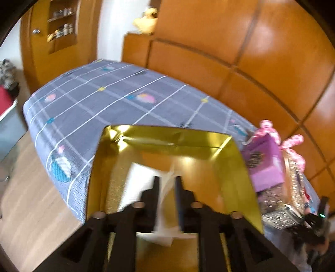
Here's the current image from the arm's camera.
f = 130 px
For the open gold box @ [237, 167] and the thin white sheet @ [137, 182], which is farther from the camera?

The open gold box is more distant.

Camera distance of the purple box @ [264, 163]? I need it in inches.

I'd estimate 7.9in.

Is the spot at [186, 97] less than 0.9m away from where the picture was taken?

Yes

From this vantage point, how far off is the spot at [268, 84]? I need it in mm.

Depth: 335mm.

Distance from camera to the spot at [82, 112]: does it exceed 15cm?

Yes

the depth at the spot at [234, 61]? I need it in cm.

The camera is 36.2cm from the spot at [234, 61].

